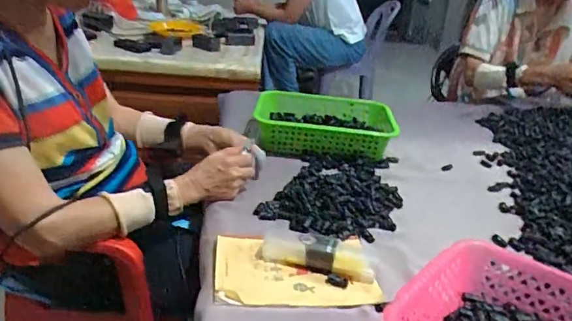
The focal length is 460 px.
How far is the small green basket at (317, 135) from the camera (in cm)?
103.7
